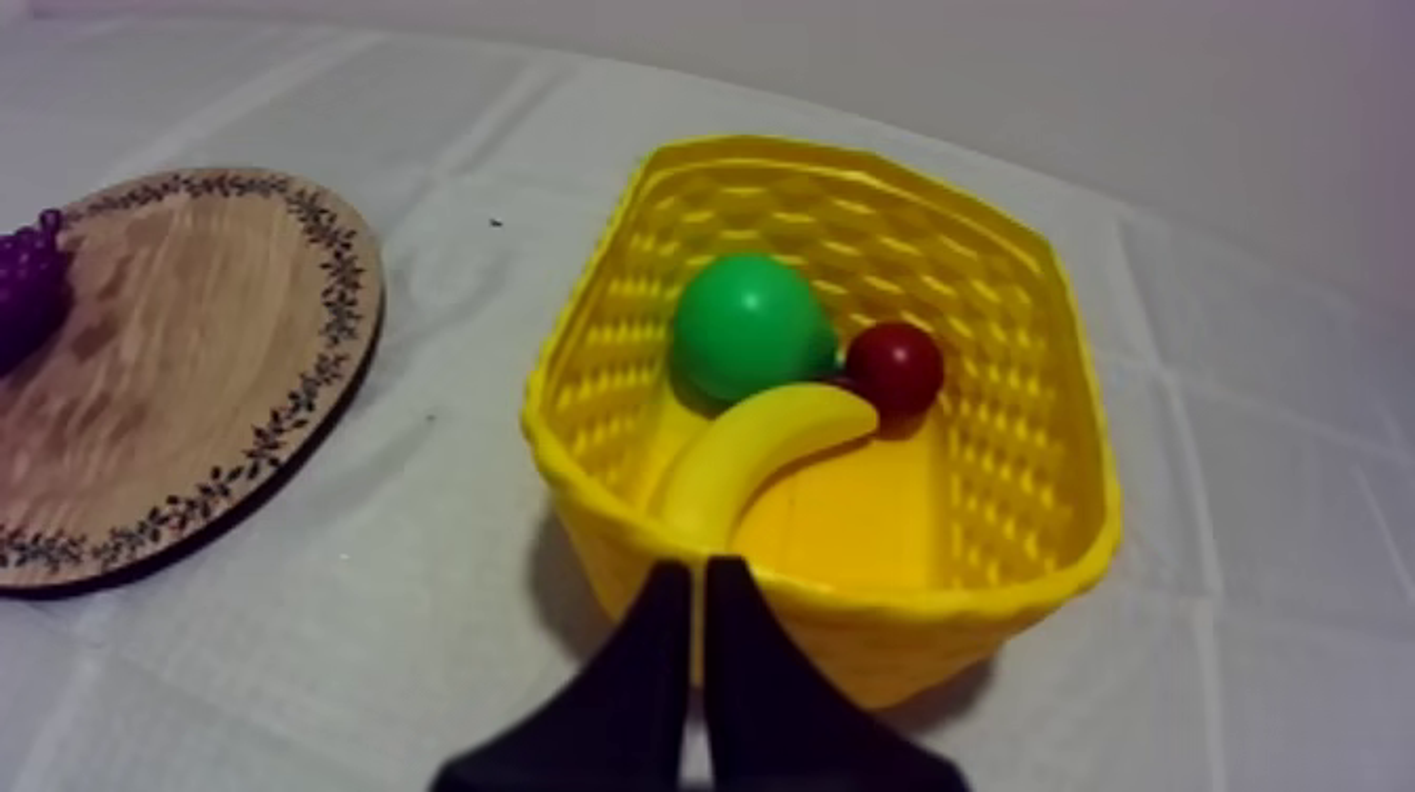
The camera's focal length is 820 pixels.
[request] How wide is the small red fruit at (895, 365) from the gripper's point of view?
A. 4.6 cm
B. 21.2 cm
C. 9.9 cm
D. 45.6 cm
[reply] A
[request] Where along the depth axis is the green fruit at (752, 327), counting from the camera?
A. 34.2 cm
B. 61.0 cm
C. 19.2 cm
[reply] A
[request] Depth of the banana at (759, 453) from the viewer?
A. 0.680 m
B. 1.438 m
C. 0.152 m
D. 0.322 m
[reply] D
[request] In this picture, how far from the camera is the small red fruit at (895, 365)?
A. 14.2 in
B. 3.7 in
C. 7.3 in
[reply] A
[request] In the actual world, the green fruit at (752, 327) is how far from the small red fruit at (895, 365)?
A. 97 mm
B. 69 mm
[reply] B
